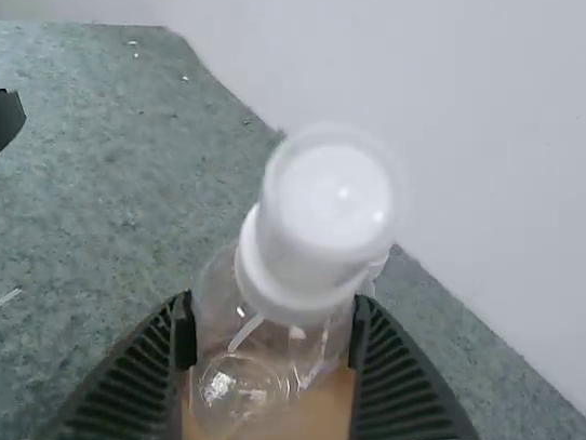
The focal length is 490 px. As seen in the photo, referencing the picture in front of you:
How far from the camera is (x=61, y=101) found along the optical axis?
0.466m

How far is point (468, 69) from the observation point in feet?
1.434

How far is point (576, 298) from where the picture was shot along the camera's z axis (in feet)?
1.404

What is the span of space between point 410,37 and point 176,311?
0.419 m

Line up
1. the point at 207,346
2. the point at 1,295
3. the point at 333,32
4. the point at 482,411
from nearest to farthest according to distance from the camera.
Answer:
the point at 207,346 → the point at 1,295 → the point at 482,411 → the point at 333,32

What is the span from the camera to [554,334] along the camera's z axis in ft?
1.466

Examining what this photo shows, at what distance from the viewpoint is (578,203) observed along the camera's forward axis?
0.409m

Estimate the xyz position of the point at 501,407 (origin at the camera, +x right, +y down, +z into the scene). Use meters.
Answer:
(0.166, 0.149, 0.393)

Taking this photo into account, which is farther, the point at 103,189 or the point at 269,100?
the point at 269,100

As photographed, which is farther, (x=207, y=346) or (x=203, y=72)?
(x=203, y=72)

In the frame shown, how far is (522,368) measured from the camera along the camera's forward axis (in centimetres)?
44.3

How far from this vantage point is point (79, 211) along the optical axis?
373 millimetres

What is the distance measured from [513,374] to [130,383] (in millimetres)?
418

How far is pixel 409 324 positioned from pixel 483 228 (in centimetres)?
11.9

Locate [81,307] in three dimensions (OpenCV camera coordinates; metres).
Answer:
(-0.135, 0.056, 0.314)

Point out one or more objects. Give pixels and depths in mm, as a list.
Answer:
- held bottle [262, 365]: 129 mm

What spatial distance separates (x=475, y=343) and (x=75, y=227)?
1.147ft

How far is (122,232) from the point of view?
1.224 ft
